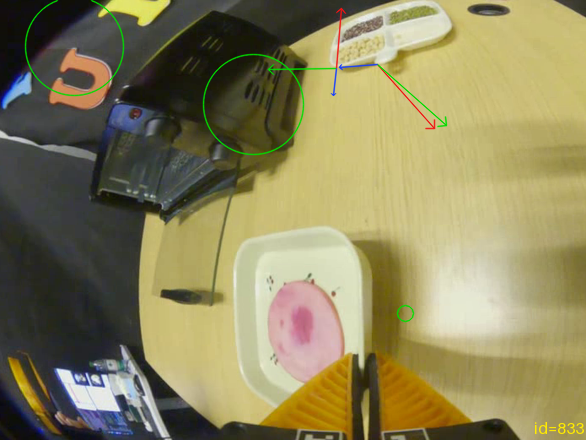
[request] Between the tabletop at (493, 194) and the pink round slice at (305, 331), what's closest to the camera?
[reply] the tabletop
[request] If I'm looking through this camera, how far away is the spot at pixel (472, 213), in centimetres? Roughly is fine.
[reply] 15cm
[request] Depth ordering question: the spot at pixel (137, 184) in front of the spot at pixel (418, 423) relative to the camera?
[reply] no
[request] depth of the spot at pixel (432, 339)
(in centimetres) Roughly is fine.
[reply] 14cm
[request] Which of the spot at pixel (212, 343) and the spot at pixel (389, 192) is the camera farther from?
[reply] the spot at pixel (212, 343)
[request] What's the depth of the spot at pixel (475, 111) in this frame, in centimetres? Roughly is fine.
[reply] 16cm
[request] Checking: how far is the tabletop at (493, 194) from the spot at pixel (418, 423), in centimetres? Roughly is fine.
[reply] 15cm
